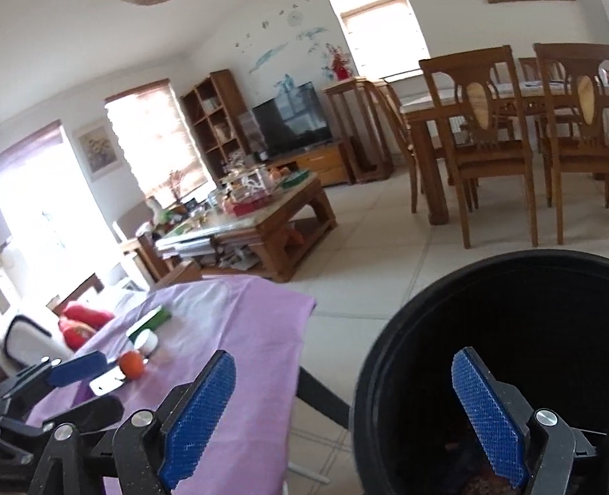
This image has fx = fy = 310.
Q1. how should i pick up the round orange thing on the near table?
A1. grip it gently around the middle so it doesn't get squashed or roll away.

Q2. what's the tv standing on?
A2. a wooden cabinet

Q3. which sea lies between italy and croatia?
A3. the adriatic sea

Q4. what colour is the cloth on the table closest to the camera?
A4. the cloth is light purple.

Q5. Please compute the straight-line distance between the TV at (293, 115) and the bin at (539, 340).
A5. The distance from the TV at (293, 115) to the bin at (539, 340) is 12.2 feet.

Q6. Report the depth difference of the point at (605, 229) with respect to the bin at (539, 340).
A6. The front-to-back separation from the bin at (539, 340) back to the point at (605, 229) is 2.9 feet.

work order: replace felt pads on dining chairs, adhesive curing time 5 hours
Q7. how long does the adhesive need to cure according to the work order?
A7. 5 hours

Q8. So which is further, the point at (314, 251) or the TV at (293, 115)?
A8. Seen from the camera, of the point at (314, 251) and the TV at (293, 115) the further one is the TV at (293, 115).

